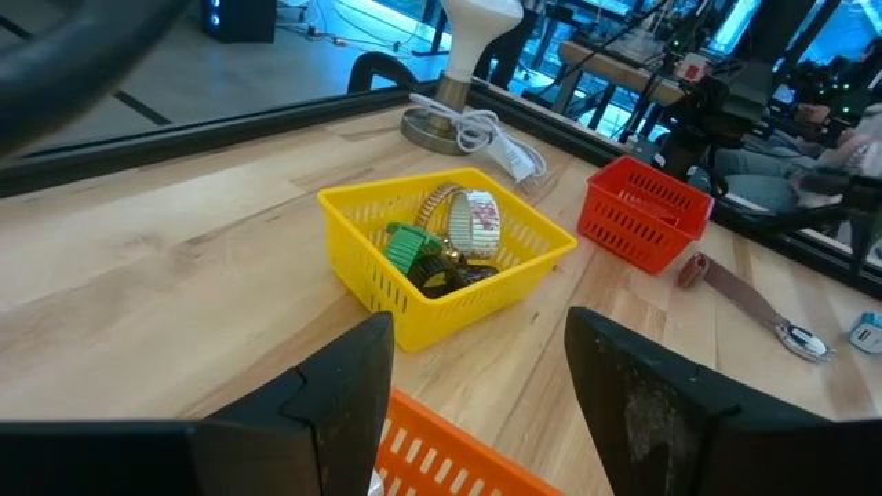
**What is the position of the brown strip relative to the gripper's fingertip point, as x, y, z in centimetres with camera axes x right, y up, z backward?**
27.8, -1.5, -33.3

